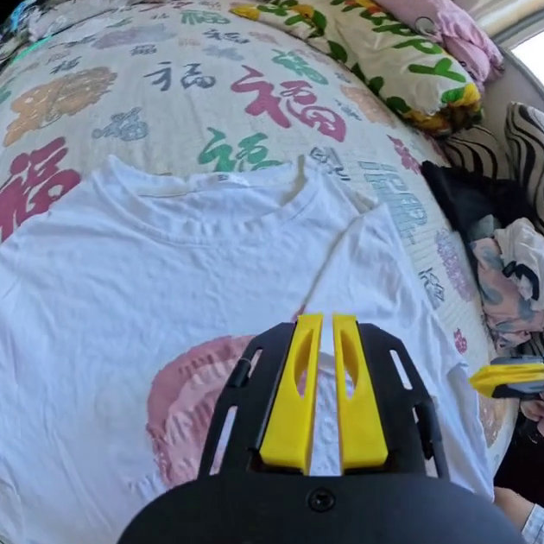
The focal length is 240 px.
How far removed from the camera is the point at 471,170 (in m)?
0.761

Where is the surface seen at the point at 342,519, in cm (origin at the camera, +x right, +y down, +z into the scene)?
(1.2, 5.2, 3.2)

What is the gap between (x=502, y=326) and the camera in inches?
17.79

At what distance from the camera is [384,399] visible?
6.5 centimetres

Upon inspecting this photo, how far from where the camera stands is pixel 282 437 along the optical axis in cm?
6.0

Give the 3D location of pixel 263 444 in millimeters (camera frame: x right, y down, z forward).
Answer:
(-5, 49, 59)

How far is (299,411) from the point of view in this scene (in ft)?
0.222

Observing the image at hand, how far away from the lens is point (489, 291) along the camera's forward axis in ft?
1.592

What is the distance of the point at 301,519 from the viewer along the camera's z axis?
0.034 metres

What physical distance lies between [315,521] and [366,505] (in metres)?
0.012

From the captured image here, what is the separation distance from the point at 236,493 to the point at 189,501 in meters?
0.012

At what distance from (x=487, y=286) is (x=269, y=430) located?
0.728m

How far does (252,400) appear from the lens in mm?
74

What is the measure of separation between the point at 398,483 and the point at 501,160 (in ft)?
4.086

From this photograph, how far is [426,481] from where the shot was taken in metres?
0.034

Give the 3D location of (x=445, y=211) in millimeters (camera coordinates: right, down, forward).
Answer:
(471, -190, 554)

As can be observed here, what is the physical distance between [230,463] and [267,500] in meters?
0.018
